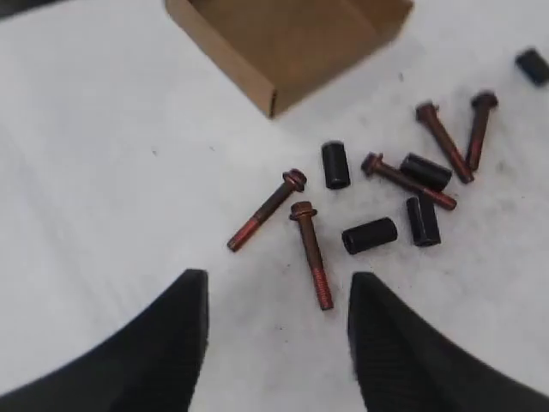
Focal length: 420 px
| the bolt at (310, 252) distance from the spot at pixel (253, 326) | 0.061 m |
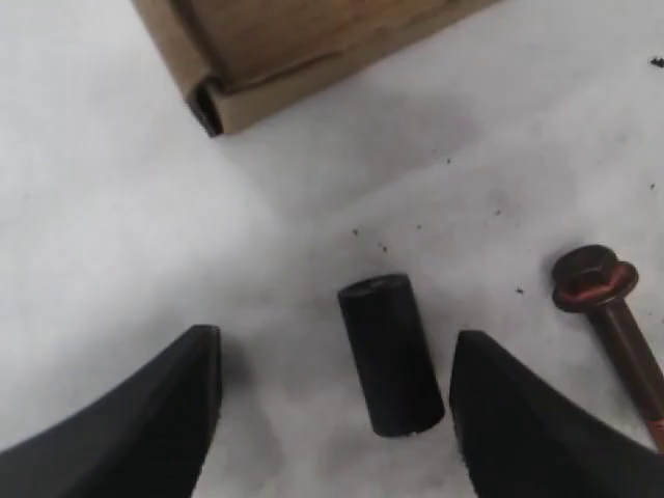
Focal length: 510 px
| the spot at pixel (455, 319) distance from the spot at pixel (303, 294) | 0.043 m |
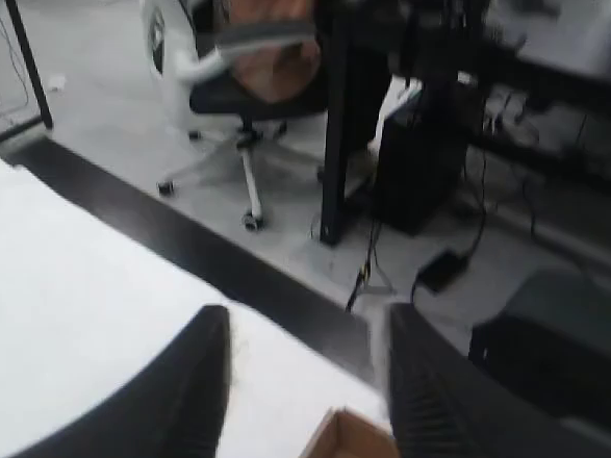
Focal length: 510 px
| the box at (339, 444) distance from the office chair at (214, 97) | 1.206 m |
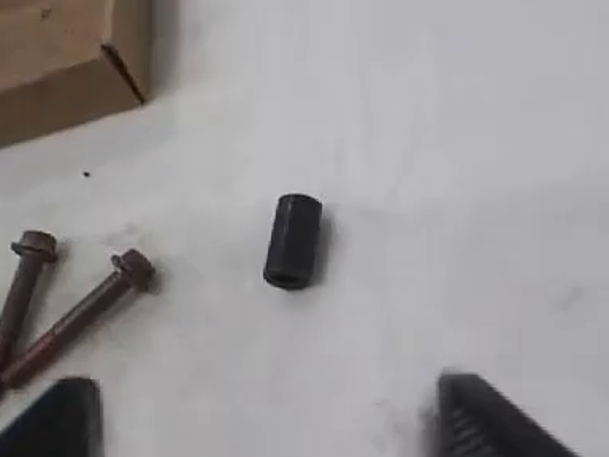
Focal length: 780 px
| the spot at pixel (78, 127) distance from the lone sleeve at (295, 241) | 0.150 m |
